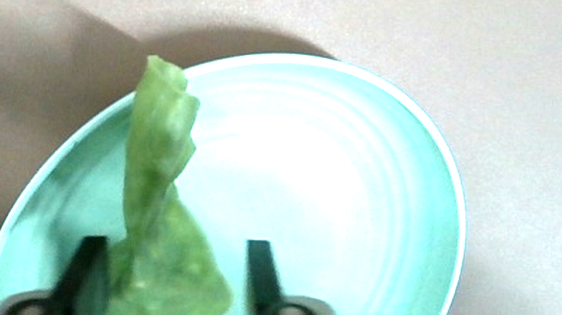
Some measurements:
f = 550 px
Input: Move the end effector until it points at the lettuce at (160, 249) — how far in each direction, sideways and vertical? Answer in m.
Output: left: 0.005; up: 0.011
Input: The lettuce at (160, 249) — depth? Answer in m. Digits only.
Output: 0.163
